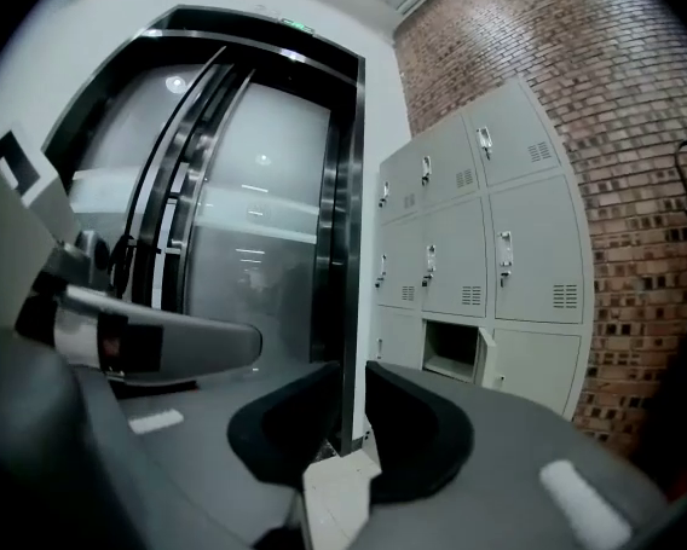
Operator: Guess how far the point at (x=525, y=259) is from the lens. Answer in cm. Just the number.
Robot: 38.5
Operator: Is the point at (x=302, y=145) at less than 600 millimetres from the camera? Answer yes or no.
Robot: no
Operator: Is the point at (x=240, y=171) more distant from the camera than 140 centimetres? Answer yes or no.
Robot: no
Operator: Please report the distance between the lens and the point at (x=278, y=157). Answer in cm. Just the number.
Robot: 100.0
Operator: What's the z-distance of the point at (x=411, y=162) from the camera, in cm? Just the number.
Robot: 81.3
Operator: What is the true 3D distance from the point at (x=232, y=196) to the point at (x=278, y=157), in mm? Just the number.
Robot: 382
